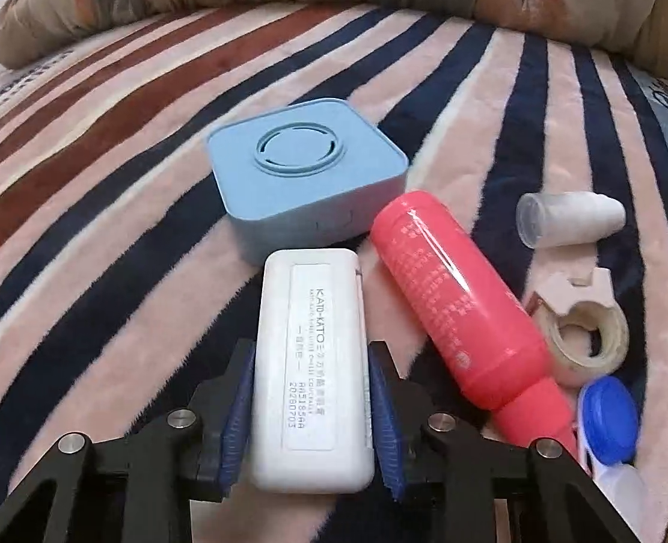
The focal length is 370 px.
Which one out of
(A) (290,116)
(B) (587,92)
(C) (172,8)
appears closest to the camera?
(A) (290,116)

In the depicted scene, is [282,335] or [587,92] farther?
[587,92]

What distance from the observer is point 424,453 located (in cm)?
7.3

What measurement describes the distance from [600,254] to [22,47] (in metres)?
1.021

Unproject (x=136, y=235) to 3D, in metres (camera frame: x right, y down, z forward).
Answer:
(-0.100, -0.018, 0.168)

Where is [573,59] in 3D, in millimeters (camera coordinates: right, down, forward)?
(300, -251, 326)

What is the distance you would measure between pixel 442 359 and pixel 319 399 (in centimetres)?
4.8

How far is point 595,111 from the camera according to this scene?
0.789ft

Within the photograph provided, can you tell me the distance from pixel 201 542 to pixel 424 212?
13.5 cm

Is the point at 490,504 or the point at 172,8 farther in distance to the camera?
the point at 172,8

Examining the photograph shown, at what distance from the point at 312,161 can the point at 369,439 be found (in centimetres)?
11.2

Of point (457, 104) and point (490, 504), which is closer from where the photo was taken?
point (490, 504)

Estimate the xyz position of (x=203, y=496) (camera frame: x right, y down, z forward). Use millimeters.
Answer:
(-26, 48, 64)

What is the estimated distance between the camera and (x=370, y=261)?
15.3 centimetres

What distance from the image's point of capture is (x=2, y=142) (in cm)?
27.5

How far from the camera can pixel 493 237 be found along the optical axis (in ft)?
0.518

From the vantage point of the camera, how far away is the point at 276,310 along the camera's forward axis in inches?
4.79

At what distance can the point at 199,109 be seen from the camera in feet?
0.815

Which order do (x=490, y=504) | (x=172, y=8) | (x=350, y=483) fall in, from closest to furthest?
(x=490, y=504) → (x=350, y=483) → (x=172, y=8)

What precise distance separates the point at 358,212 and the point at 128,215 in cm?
12.5

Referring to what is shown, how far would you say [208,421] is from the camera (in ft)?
0.262

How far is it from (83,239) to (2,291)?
6.3 centimetres

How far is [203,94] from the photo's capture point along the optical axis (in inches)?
10.50
